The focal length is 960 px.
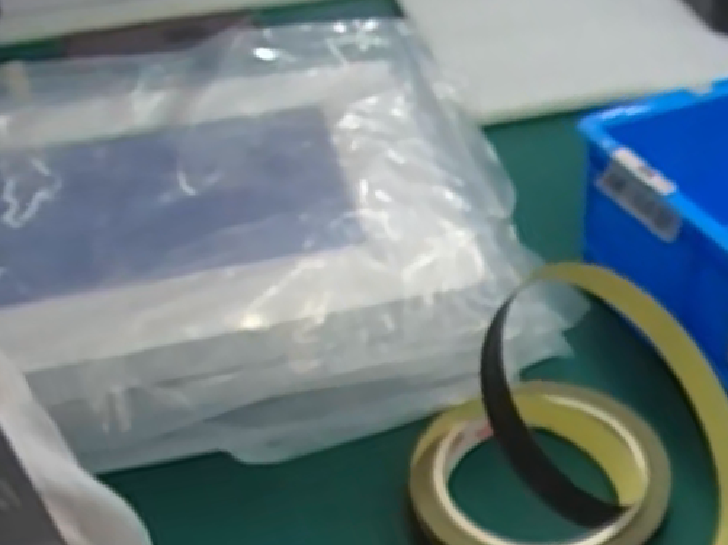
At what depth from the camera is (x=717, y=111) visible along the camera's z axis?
17.83 inches

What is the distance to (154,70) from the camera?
62.8 centimetres

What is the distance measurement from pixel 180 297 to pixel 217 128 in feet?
0.544

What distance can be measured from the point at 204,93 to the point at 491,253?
0.954ft

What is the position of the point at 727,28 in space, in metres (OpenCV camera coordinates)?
(0.269, -0.181, 0.702)

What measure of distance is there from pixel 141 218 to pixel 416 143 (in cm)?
14.4

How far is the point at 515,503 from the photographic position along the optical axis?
421mm

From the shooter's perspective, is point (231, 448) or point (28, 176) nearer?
point (231, 448)

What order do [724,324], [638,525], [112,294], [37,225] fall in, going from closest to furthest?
1. [638,525]
2. [724,324]
3. [112,294]
4. [37,225]

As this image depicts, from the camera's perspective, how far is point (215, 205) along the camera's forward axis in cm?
49.7

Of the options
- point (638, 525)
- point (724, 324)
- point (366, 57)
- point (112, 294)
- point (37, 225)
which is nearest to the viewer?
point (638, 525)

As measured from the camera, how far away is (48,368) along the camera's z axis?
413mm

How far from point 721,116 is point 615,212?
0.274ft

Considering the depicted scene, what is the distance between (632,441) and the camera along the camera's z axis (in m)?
0.371

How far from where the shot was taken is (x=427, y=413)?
1.235ft

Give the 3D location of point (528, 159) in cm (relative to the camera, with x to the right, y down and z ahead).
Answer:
(10.9, -7.5, 63.6)

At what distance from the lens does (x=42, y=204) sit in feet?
1.716

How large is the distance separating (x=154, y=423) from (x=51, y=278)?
0.363ft

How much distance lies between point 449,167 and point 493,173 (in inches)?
0.85

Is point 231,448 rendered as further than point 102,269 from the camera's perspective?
No

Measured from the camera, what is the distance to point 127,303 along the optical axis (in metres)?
0.435

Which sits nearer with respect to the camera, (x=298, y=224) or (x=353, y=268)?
(x=353, y=268)

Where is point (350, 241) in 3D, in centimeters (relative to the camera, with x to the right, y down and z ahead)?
(-0.5, -1.3, 41.8)
